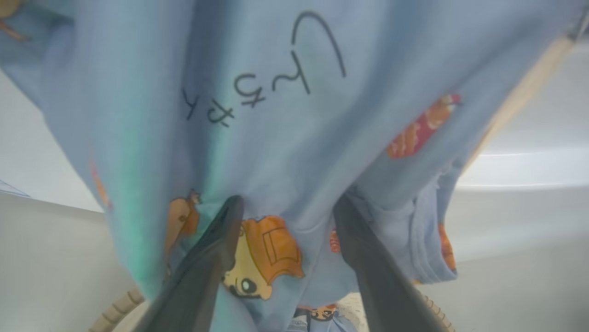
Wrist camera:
- What's the length of the vector from point x=43, y=269 to point x=102, y=275? (in cm) Round it. Leave out the unit.
= 5
- Range to point x=91, y=268? (in cm) Round it. Leave out the unit.
= 22
- What distance is point x=79, y=311 from the camera at? (in cm) Round it. Leave out the unit.
= 20
- what depth is point x=96, y=272 at
(in cm) Round it. Leave out the unit.
= 22
- How far do you reckon point x=109, y=259 is from point x=59, y=294? (in cm) Round it. Leave out the unit.
= 5
- How far does point x=43, y=269 lie from the point of view of this shot? (in cm) Round it. Leave out the unit.
= 21
- How much is the distance from point x=91, y=268 to point x=79, y=311? (in cm) Round it. Leave out the unit.
= 4
